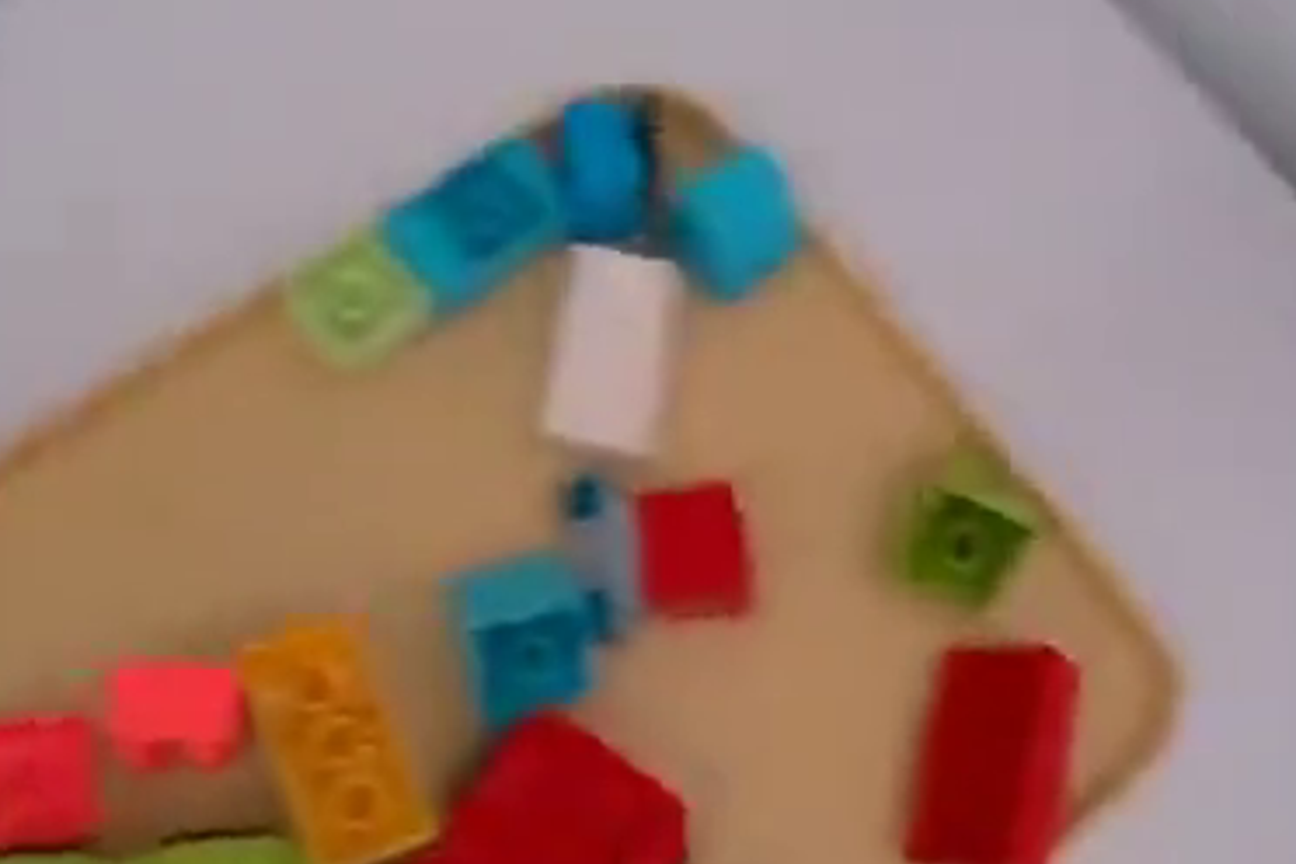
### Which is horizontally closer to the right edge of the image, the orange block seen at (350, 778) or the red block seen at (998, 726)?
The red block

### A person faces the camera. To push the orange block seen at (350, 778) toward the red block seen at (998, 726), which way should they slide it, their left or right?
Left

